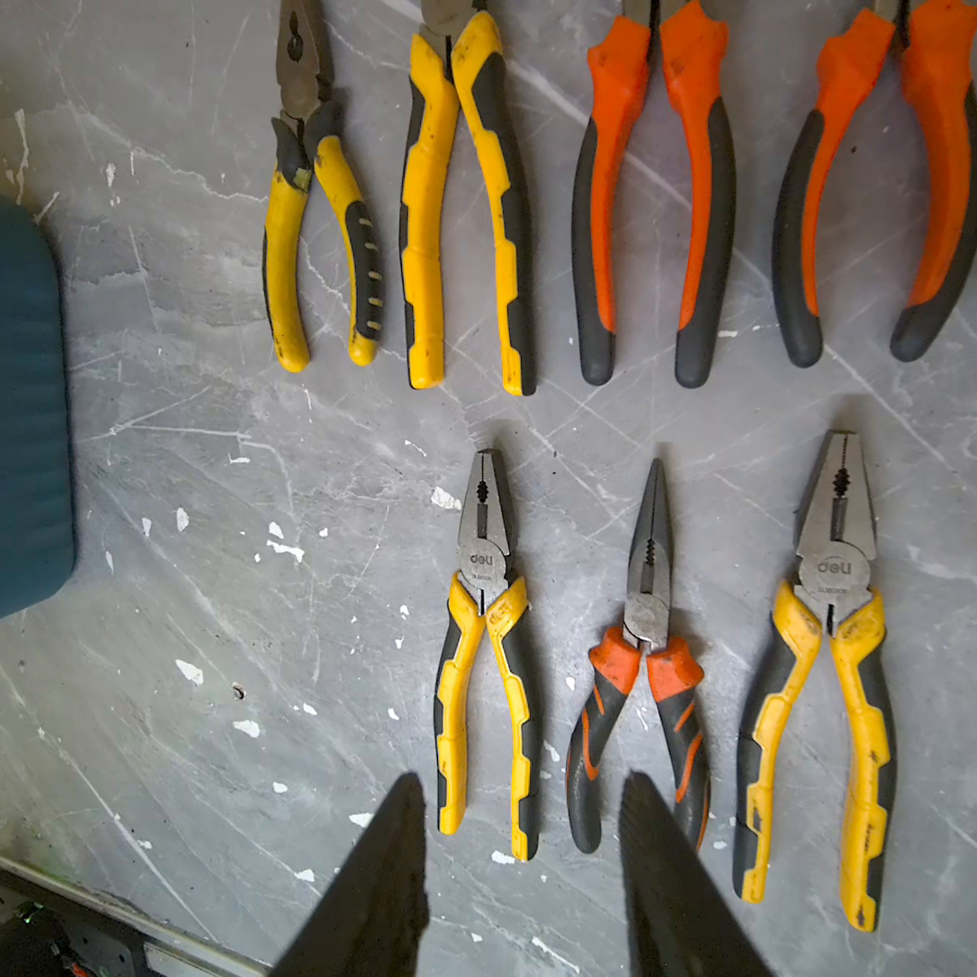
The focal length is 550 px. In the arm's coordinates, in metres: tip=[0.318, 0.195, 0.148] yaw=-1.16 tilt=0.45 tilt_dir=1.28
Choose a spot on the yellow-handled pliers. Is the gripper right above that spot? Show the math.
Yellow-handled pliers: pixel (307, 127)
Where the gripper would land: (631, 571)
Gap right in the image ≈ -0.137 m
Gap up in the image ≈ 0.164 m
Image right, in the arm's axes = (cos(yaw), sin(yaw)) = (cos(-1.16), sin(-1.16)) = (0.399, -0.917)
Image up, in the arm's axes = (-sin(yaw), cos(yaw)) = (0.917, 0.399)
Move = gap right * image right + gap up * image up = -0.137 * (0.399, -0.917) + 0.164 * (0.917, 0.399) = (0.096, 0.191) m
New position = tip + move = (0.318, 0.195) + (0.096, 0.191) = (0.414, 0.386) m
Length of the move = sqrt(0.096^2 + 0.191^2) = 0.214 m
Lined up (within 0.02 m)? 0.214 >= 0.02, so no
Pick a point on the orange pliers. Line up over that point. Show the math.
Orange pliers: pixel (952, 194)
Where the gripper would land: (631, 571)
Gap right in the image ≈ 0.087 m
Gap up in the image ≈ 0.117 m
Image right, in the arm's axes = (cos(yaw), sin(yaw)) = (cos(-1.16), sin(-1.16)) = (0.399, -0.917)
Image up, in the arm's axes = (-sin(yaw), cos(yaw)) = (0.917, 0.399)
Move = gap right * image right + gap up * image up = 0.087 * (0.399, -0.917) + 0.117 * (0.917, 0.399) = (0.142, -0.033) m
New position = tip + move = (0.318, 0.195) + (0.142, -0.033) = (0.460, 0.162) m
Length of the move = sqrt(0.142^2 + (-0.033)^2) = 0.146 m
Lined up before the move (within 0.02 m)? 0.146 >= 0.02, so no
